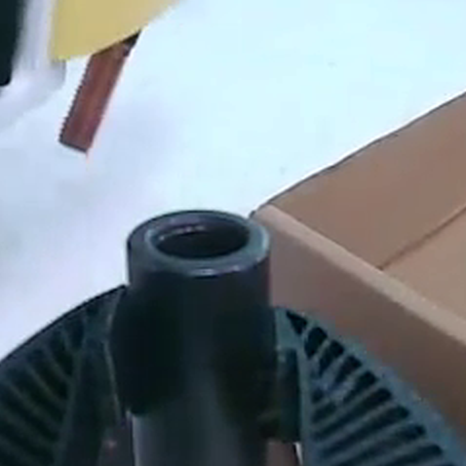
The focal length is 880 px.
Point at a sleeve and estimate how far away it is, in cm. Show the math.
Pixel: (195, 336)
Edge pixels: (110, 362), (277, 356)
Size in pixels = √((277 - 110)² + (362 - 356)²) = 167 px
Physical size ≈ 2.2 cm
Distance from the camera = focal length × physical size / size in pixels = 880 × 2.2 / 167 = 11.6 cm
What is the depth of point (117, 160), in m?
0.297
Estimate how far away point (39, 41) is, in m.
0.146
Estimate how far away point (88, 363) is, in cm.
10.7
